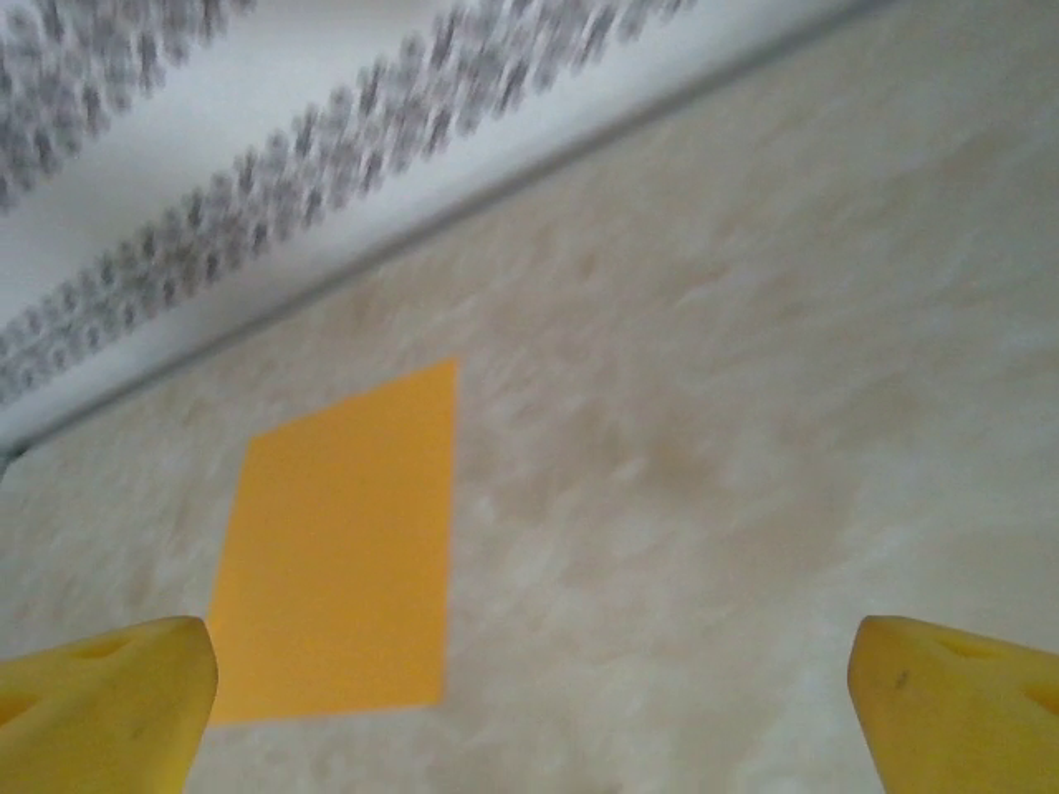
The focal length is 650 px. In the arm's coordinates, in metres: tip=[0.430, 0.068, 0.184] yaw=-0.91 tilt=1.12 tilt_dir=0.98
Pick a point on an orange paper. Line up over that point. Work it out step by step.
Orange paper: at (328, 596)
Going straight down, the gripper lands at: (811, 742)
Gap right in the picture: about -0.242 m
Gap up in the picture: about 0.088 m
Picture right, in the arm's axes = (cos(yaw), sin(yaw)) = (cos(-0.91), sin(-0.91)) = (0.614, -0.790)
Picture up, in the arm's axes = (-sin(yaw), cos(yaw)) = (0.790, 0.614)
Move = gap right * picture right + gap up * picture up = -0.242 * (0.614, -0.790) + 0.088 * (0.790, 0.614) = (-0.079, 0.245) m
Target = tip + move = (0.430, 0.068) + (-0.079, 0.245) = (0.351, 0.313) m
Distance to move = sqrt((-0.079)^2 + 0.245^2) = 0.257 m
Lined up to begin with (within 0.02 m)? 0.257 >= 0.02, so no
